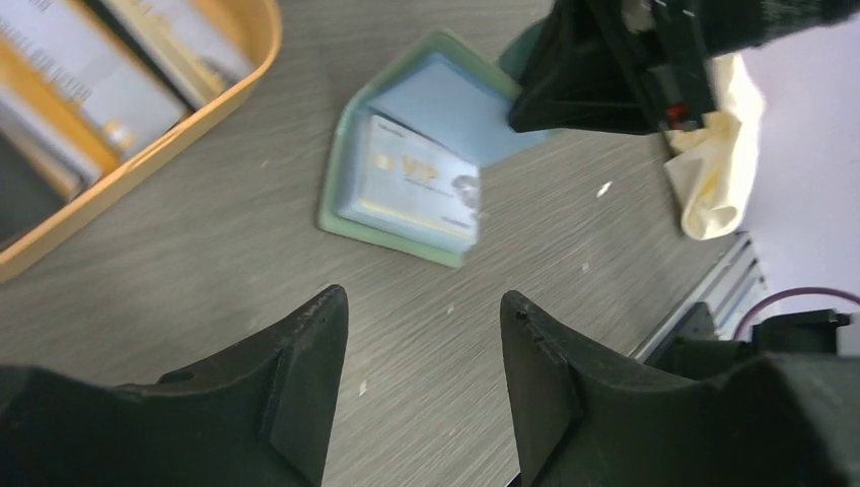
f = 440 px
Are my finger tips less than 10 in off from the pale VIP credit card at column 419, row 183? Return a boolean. true
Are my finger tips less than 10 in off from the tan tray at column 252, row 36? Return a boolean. true
